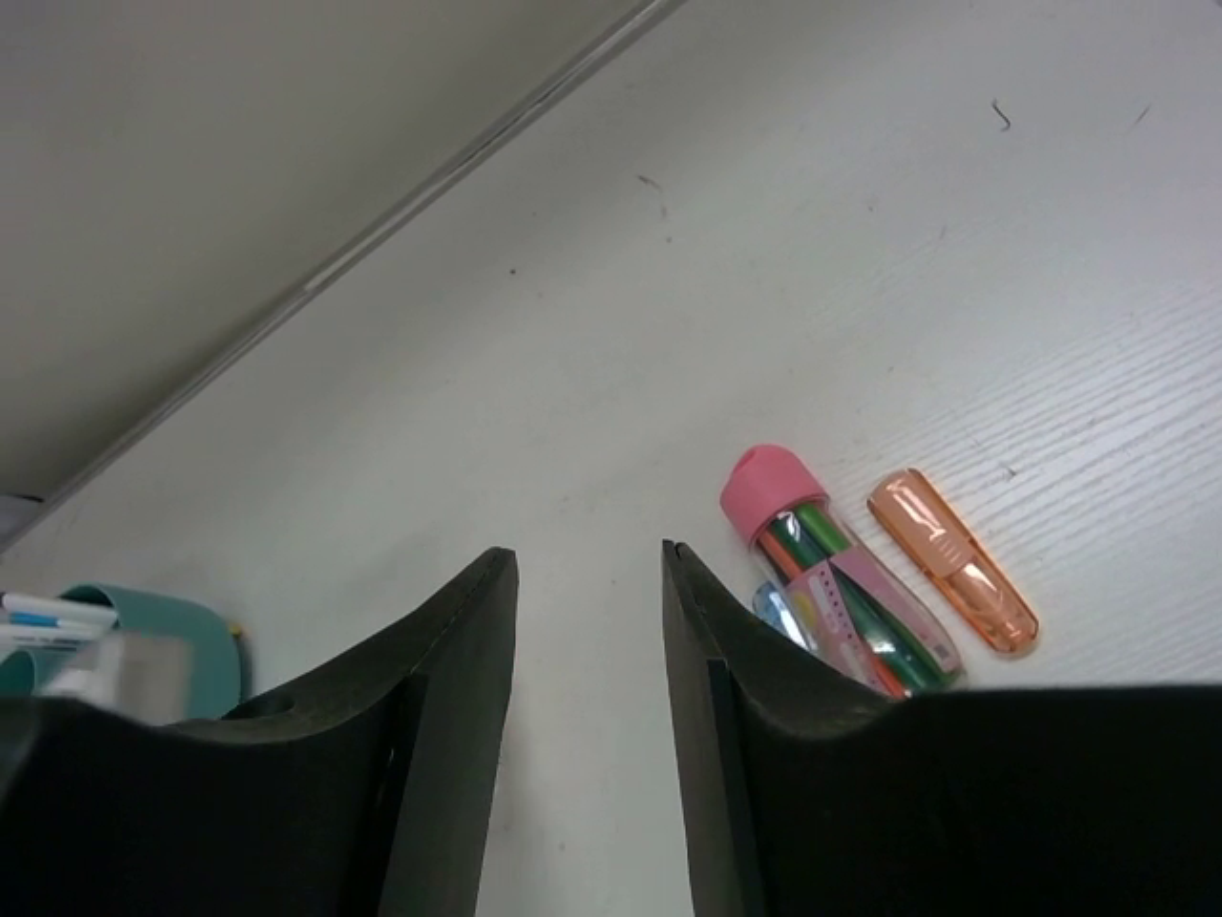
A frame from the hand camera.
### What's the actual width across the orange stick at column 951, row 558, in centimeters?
Around 2.3 cm, I'd say.

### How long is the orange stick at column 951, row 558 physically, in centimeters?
Approximately 8.5 cm.

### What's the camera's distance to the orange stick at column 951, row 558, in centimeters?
30.2 cm, roughly.

